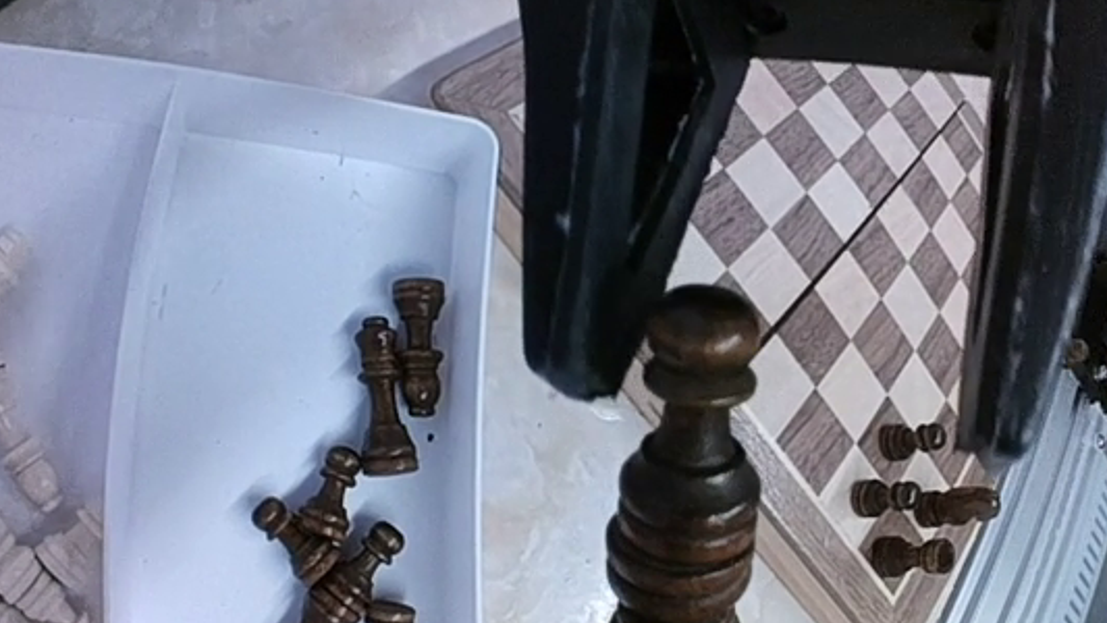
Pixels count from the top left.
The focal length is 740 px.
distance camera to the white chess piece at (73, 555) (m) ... 0.148
